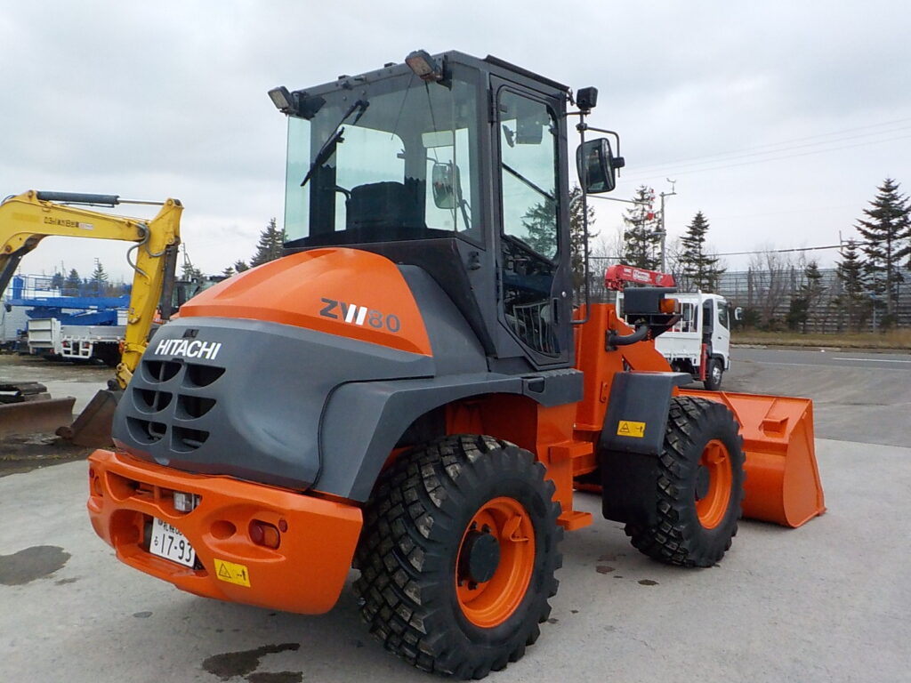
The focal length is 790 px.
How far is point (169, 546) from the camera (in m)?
3.13
